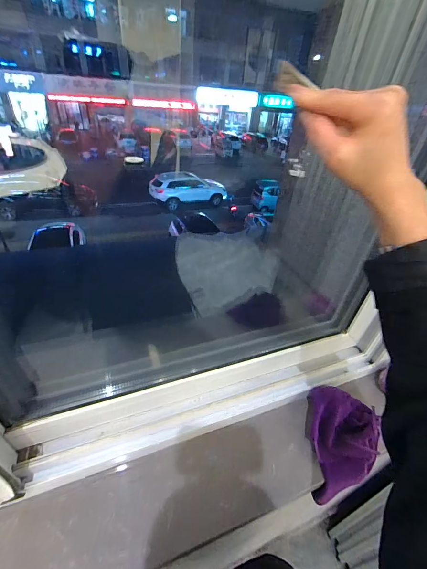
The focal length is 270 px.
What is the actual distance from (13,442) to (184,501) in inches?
10.48

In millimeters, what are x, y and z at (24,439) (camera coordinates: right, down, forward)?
(-281, 230, 396)

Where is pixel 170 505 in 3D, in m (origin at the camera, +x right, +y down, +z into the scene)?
(-0.062, 0.323, 0.389)

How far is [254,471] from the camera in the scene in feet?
1.418

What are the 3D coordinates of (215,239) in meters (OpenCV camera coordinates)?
(0.018, -0.491, 2.902)

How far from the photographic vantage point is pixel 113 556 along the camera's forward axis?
341 mm

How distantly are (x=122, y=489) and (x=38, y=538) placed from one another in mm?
111

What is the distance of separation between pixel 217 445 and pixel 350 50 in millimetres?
974

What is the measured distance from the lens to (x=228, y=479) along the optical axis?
426 millimetres

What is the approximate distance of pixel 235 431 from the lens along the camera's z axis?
0.472m

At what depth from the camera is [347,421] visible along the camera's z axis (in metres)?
0.458

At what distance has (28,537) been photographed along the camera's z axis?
355 millimetres

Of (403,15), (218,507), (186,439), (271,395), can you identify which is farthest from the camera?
(403,15)

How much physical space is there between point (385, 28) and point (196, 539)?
1.043 meters

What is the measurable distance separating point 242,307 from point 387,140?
552 millimetres

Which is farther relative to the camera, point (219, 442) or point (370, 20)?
point (370, 20)

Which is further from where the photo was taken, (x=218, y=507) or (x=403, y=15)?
(x=403, y=15)

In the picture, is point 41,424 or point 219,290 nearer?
point 41,424

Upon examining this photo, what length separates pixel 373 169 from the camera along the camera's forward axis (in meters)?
0.222

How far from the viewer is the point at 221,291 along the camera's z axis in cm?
228.7

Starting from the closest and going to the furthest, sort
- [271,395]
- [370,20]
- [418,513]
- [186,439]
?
[418,513] → [186,439] → [271,395] → [370,20]

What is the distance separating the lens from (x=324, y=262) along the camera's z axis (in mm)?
758
